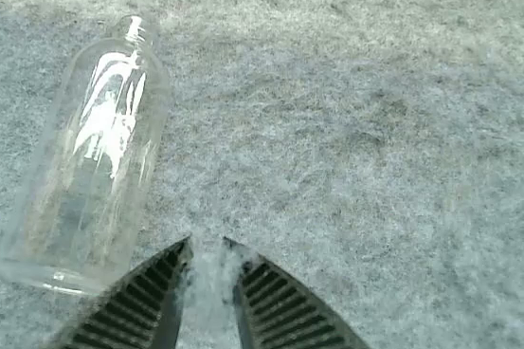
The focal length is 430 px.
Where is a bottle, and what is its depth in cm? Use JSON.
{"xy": [70, 237], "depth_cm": 16.7}
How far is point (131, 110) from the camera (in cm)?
19.0
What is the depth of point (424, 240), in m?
0.18
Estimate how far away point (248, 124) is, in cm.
19.2
